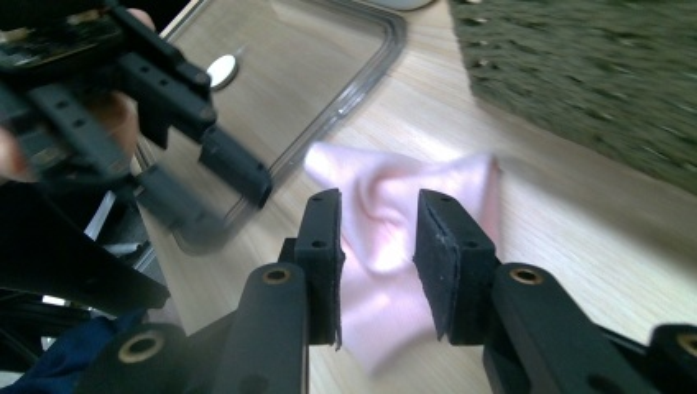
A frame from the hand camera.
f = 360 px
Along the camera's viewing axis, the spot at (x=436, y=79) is 195 mm out.
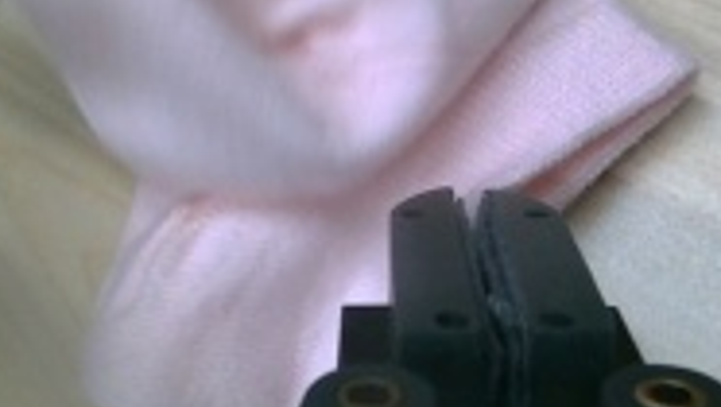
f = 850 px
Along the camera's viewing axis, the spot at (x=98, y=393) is 139 mm out.
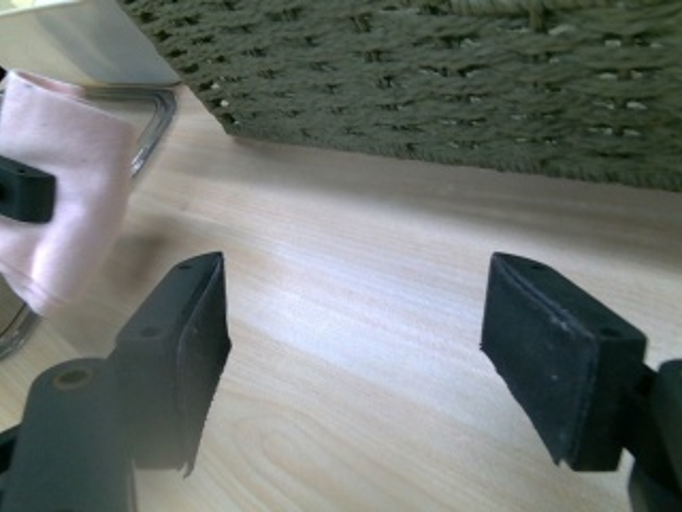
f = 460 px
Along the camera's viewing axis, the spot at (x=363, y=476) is 146 mm out.
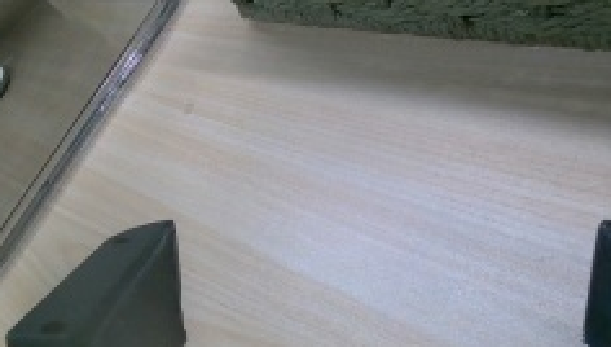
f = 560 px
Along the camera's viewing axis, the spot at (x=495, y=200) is 148 mm out.
